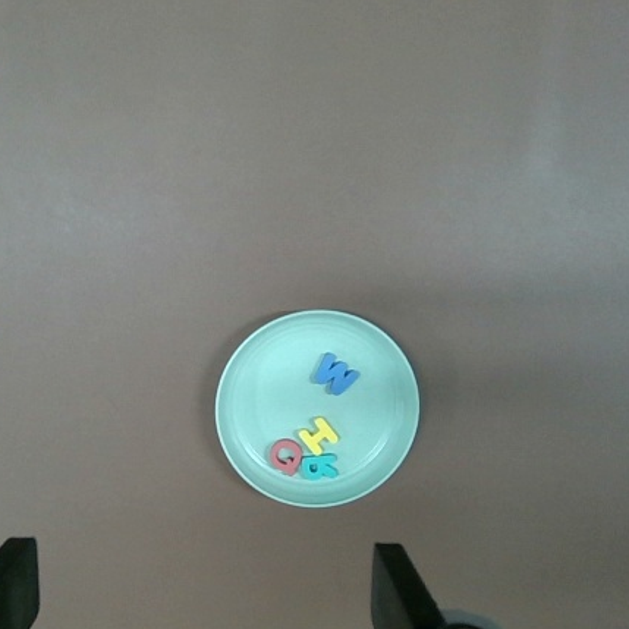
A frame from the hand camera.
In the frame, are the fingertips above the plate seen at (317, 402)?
nope

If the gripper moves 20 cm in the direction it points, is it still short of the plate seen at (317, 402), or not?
yep

